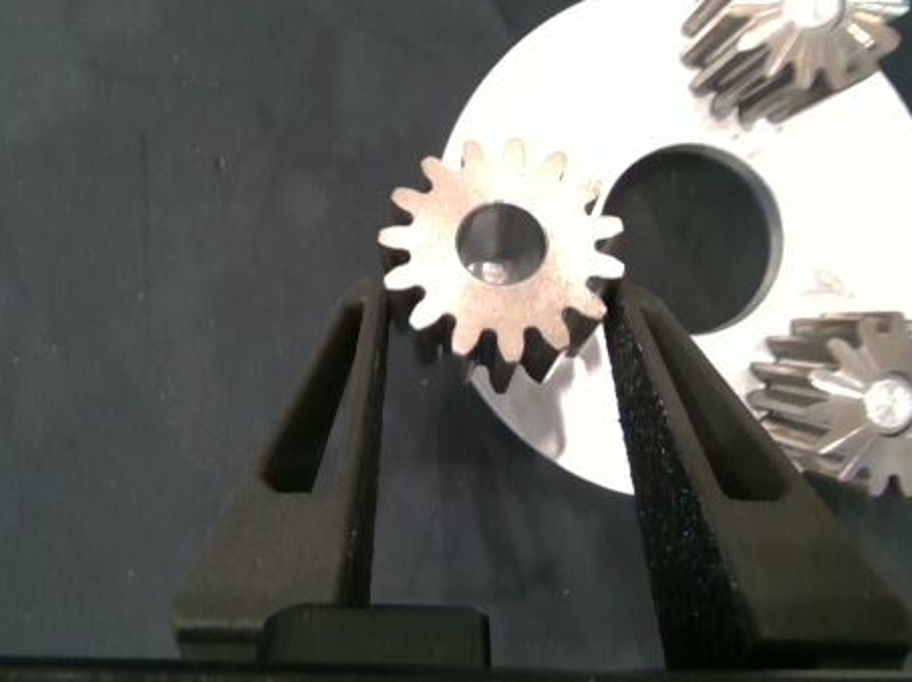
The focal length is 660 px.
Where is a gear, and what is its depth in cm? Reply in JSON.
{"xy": [868, 411], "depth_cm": 14.9}
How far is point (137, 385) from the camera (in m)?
0.173
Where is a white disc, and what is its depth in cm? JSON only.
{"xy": [586, 95], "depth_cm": 17.3}
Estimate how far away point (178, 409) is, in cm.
17.4
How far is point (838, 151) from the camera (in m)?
0.178
